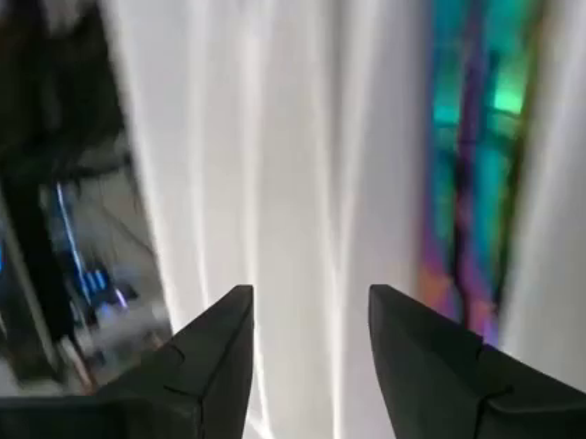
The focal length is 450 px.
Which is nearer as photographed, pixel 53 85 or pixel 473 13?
pixel 473 13

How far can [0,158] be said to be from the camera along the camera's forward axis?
0.817 ft

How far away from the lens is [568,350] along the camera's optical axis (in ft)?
0.392

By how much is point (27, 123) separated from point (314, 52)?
0.179 meters

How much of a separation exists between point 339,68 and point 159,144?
14.4cm

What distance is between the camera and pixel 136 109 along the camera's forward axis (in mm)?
272

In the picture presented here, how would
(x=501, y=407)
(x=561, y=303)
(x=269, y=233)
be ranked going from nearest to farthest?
(x=501, y=407), (x=561, y=303), (x=269, y=233)

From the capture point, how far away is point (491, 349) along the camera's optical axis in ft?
0.235

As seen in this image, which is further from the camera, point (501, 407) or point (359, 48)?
point (359, 48)

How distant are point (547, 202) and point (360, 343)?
88 mm

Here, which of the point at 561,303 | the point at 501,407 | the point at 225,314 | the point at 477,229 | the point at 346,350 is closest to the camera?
the point at 501,407

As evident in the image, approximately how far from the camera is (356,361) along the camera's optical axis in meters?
0.176

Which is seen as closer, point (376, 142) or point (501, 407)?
point (501, 407)

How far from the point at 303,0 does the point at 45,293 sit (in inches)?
30.79

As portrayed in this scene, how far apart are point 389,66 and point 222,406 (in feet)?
0.393

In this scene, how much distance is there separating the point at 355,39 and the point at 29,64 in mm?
214

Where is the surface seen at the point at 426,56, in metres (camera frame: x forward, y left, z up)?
(0.138, -0.040, 0.049)

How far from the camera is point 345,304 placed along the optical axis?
0.171 m

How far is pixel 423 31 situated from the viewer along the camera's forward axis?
0.136 m

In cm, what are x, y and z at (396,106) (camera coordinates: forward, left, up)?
(15.1, -3.4, 3.7)

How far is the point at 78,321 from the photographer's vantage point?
2.814ft

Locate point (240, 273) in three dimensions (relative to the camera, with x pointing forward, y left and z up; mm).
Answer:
(276, 32, -33)

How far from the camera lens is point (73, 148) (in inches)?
10.97
